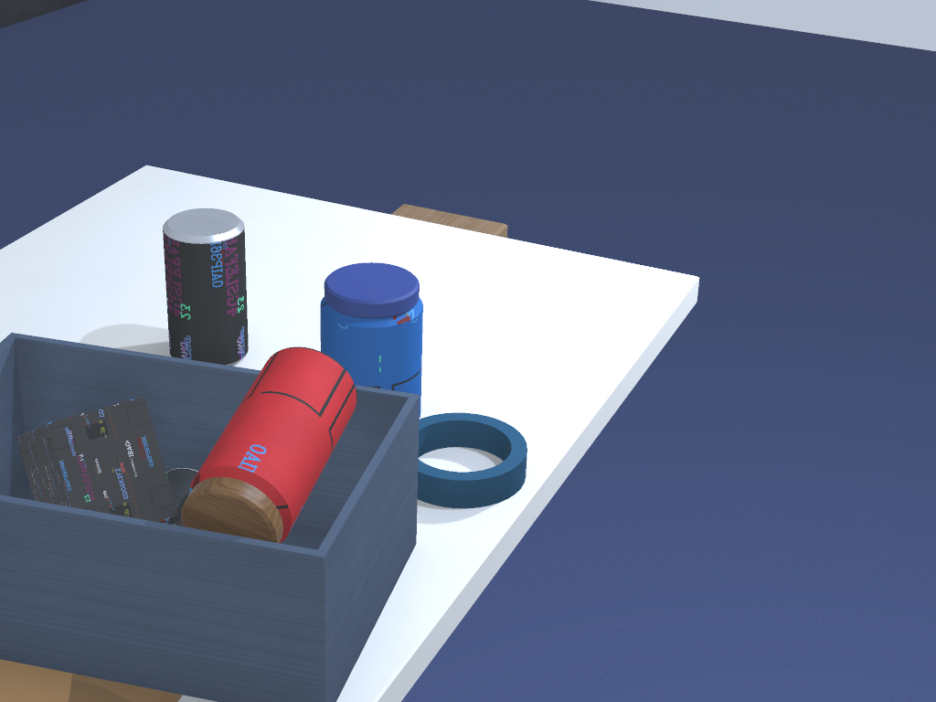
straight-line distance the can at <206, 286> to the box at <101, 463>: 0.33 meters
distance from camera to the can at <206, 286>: 1.36 meters
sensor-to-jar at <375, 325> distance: 1.26 meters
